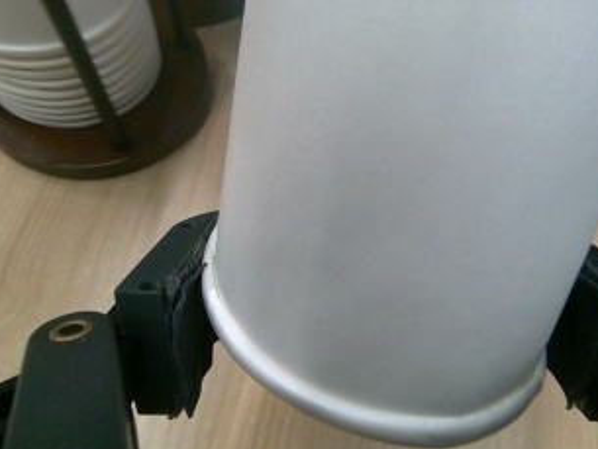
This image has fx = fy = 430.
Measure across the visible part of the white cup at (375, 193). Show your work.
Real span ≈ 5.7 cm
Endpoints: (226, 169), (594, 229)
Span in pixels = √((594 − 226)² + (229 − 169)²) = 373 px
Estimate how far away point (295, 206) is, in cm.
6.1
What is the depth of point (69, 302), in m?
0.172
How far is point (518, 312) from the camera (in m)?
0.064
